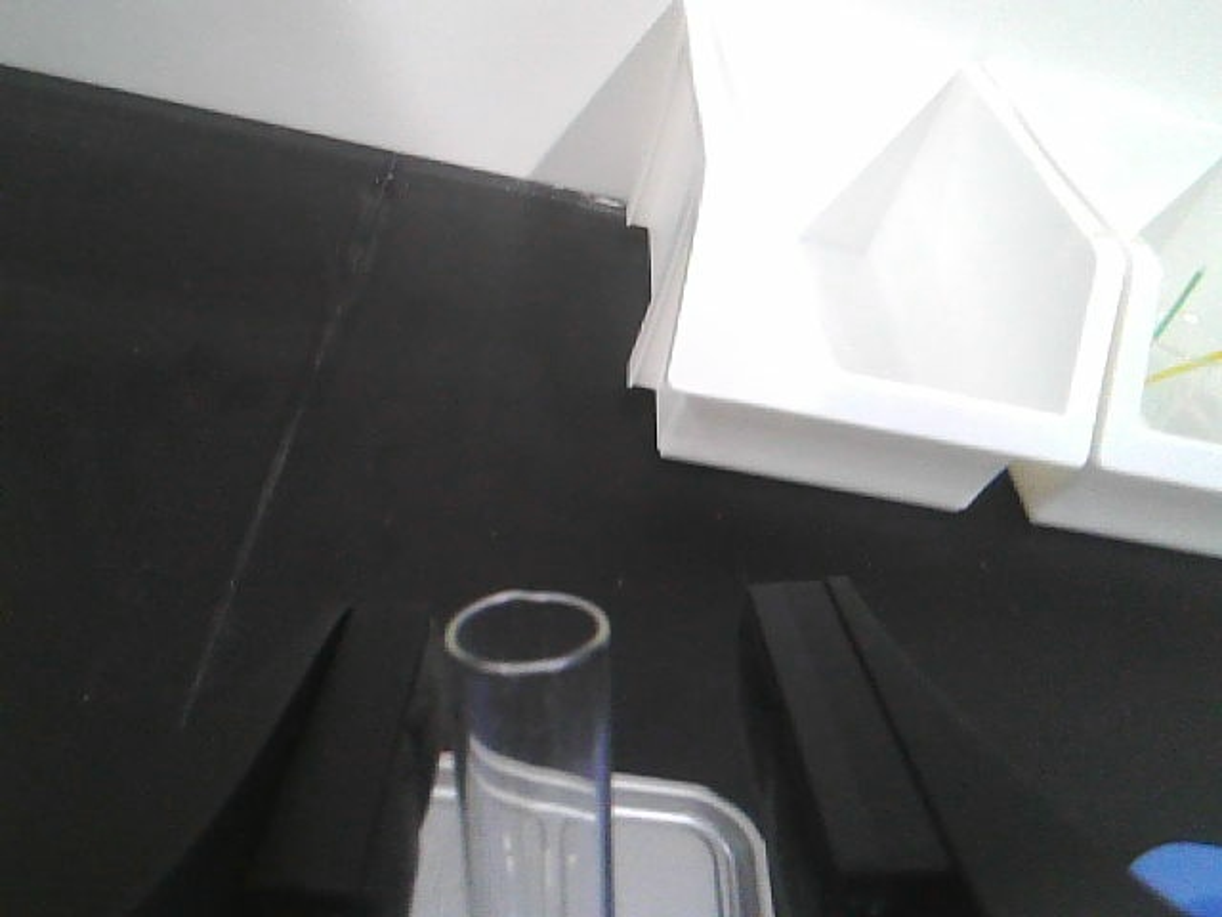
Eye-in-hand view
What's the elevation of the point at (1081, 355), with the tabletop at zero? 0.08 m.
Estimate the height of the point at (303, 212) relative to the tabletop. 0.00 m.
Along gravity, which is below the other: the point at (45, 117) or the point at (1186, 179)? The point at (45, 117).
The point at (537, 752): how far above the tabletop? 0.15 m.
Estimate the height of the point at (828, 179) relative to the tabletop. 0.04 m.
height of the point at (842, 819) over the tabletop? 0.18 m.
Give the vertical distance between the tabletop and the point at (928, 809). 0.18 m.
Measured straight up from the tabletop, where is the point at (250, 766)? 0.17 m.
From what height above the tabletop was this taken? 0.24 m.
